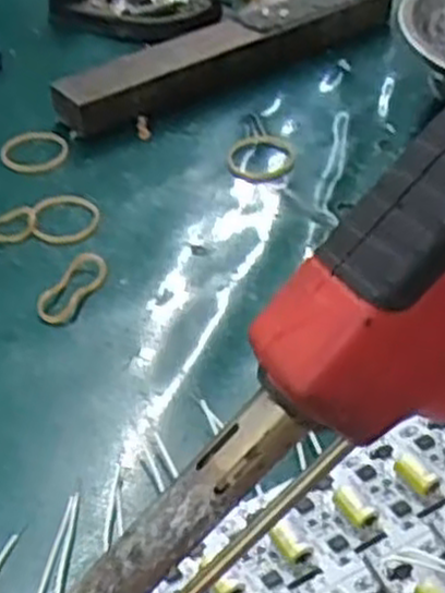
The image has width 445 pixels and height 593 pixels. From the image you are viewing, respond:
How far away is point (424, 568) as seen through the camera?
0.756ft

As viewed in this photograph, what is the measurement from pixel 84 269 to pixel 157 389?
73 millimetres

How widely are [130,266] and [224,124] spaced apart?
11.2 cm

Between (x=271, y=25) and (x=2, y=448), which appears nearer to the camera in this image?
(x=2, y=448)

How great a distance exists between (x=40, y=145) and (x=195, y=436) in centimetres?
19.2

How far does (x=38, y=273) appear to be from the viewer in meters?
0.33

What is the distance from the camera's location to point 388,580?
0.23 meters

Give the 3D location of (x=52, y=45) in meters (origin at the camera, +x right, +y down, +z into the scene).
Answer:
(-0.096, -0.140, 0.491)

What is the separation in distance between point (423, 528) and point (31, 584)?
0.11 meters

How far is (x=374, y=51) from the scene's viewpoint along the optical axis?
472 mm

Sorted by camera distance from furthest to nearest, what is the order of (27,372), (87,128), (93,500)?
(87,128), (27,372), (93,500)

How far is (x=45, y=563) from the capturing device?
0.23 metres

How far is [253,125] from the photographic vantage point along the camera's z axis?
0.41 meters

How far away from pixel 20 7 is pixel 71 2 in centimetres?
12.0

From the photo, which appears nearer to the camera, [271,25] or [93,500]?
[93,500]

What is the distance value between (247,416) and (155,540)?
0.03 meters

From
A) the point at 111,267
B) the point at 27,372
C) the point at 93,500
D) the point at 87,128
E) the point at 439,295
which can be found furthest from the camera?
the point at 87,128

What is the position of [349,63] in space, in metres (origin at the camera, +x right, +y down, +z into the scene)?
(0.062, -0.116, 0.460)

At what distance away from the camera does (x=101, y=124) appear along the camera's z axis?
40.6cm

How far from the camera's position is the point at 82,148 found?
1.315 ft

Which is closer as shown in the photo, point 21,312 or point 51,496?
point 51,496

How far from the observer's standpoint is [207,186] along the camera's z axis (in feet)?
1.24

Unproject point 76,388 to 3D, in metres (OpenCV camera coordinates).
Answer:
(-0.050, 0.032, 0.286)
